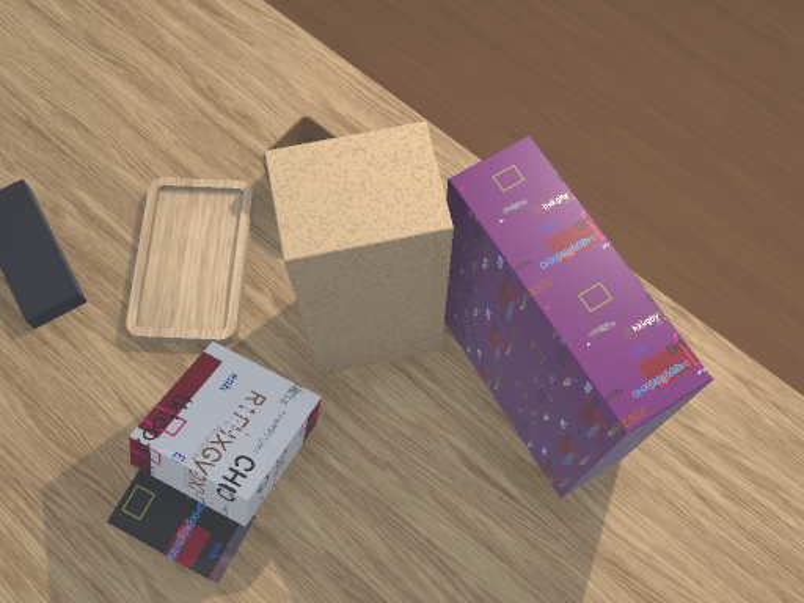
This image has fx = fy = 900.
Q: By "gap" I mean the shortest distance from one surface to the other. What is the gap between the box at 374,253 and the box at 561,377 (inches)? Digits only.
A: 0.2
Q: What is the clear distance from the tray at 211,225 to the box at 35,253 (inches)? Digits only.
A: 1.6
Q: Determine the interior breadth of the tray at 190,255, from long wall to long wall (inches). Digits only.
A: 3.0
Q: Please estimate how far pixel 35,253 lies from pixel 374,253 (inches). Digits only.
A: 14.8
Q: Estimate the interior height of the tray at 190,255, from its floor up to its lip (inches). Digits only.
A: 0.3
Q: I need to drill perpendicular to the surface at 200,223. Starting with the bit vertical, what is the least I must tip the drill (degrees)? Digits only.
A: 0
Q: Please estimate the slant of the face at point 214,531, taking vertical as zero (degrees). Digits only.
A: 90
